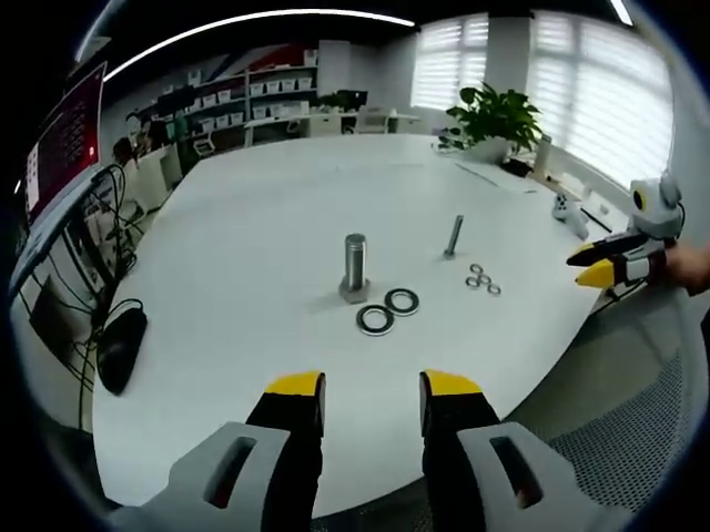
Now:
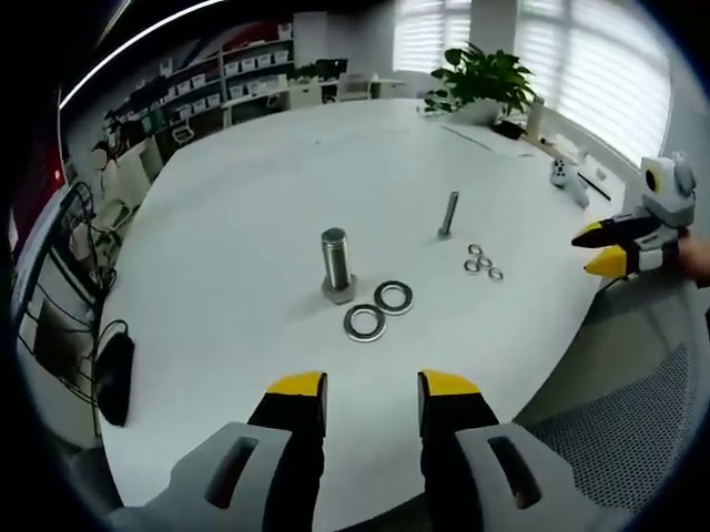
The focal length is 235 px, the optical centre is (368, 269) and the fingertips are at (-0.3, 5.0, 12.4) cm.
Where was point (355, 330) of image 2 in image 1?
[367, 325]
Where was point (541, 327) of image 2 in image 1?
[536, 337]
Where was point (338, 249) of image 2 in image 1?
[359, 251]
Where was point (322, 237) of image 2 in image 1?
[346, 239]
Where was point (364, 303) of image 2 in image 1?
[375, 304]
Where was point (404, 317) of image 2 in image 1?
[411, 318]
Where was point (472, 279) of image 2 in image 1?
[472, 293]
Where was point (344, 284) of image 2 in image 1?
[359, 285]
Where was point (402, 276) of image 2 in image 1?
[410, 285]
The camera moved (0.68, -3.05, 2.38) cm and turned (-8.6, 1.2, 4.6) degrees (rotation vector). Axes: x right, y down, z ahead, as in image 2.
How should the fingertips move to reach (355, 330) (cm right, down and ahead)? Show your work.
Same point in image 1: (367, 325)
Lens distortion: small
Without the rotation = (367, 325) rotated by (8.6, -1.2, -4.6) degrees = (365, 289)
Parallax in y = 289 − 330 = -41 px
Pixels from centre = 289 − 269 = 20 px
Depth = (focal length × move down − pixels from centre × move ahead) / parallax = (235 × (-3.05) − 20 × 2.38) / (-41) = (-716.75 − 47.6) / (-41) = -764.35 / (-41) = 18.6 cm
Right of the camera = (x − centre x) × depth / focal length = (355 − 368) × 18.6 / 235 = -1.0 cm
Down from the camera = (y − centre y) × depth / focal length = (330 − 269) × 18.6 / 235 = 4.8 cm
Offset = (right, down, depth) − fingertips = (-1.0, 4.8, 18.6) − (-0.3, 5.0, 12.4) = (-0.7, -0.2, 6.2) cm
Is that point where the fingertips would close? no
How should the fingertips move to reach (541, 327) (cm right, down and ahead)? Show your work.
Same point in image 1: (536, 337)
Lens distortion: large, but it mostly cancels out here
Without the rotation = (536, 337) rotated by (8.6, -1.2, -4.6) degrees = (528, 287)
Parallax in y = 287 − 327 = -40 px
Pixels from centre = 287 − 269 = 18 px
Depth = (focal length × move down − pixels from centre × move ahead) / parallax = (235 × (-3.05) − 18 × 2.38) / (-40) = (-716.75 − 42.84) / (-40) = -759.59 / (-40) = 19.0 cm
Right of the camera ≈ 18.0 cm
Down from the camera ≈ 6.0 cm
Offset = (right, down, depth) − fingertips = (18.0, 6.0, 19.0) − (-0.3, 5.0, 12.4) = (18.3, 1.0, 6.6) cm
Is that point where the fingertips would close? no
